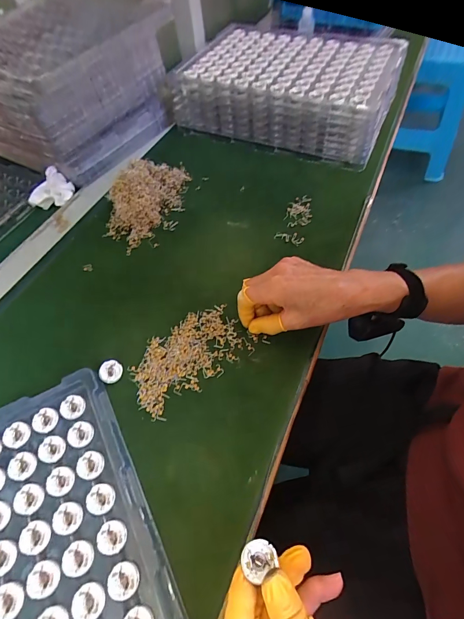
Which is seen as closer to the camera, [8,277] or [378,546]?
[378,546]

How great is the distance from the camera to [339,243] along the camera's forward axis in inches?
18.07

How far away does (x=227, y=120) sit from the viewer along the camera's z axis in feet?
1.904

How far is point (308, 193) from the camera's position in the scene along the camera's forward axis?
1.711ft

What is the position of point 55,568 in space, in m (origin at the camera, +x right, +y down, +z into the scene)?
(-0.141, 0.207, 0.268)

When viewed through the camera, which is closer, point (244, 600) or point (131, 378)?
point (244, 600)

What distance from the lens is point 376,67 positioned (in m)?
0.550

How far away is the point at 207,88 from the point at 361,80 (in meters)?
0.247

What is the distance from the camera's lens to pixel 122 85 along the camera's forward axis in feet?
1.749

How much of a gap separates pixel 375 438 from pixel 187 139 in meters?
0.585

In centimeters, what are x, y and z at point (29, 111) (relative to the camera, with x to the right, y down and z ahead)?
(-27.6, -27.0, 45.8)

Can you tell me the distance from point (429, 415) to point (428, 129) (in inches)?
64.05

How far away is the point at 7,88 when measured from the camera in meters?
0.458

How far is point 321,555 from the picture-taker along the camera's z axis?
0.381m

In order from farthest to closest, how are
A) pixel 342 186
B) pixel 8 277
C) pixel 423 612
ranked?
1. pixel 342 186
2. pixel 8 277
3. pixel 423 612

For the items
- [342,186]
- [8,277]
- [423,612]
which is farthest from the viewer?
[342,186]

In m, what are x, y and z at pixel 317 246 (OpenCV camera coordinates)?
(0.117, -0.085, 0.458)

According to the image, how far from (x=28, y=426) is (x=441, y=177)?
1779 millimetres

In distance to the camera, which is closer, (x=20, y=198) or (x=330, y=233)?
(x=330, y=233)

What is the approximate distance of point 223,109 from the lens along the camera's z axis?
570 millimetres

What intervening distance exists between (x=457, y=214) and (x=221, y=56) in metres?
1.370

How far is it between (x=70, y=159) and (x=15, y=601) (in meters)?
0.542

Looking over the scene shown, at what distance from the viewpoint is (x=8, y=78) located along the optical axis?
458mm
